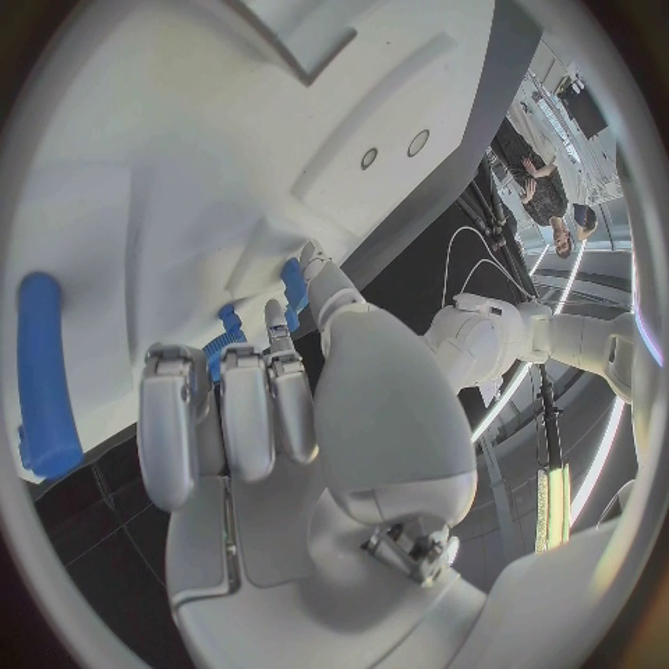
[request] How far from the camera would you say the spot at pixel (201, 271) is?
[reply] 8.5 centimeters
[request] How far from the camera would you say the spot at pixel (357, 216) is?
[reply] 14.9 centimeters
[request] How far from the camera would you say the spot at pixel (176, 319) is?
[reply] 9.5 centimeters
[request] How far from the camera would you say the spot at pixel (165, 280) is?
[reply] 6.8 centimeters
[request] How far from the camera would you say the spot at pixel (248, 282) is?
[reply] 11.8 centimeters
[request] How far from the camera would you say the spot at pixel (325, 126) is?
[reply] 6.5 centimeters
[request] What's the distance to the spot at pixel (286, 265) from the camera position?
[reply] 13.2 centimeters
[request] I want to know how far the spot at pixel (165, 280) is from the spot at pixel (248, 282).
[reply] 5.6 centimeters
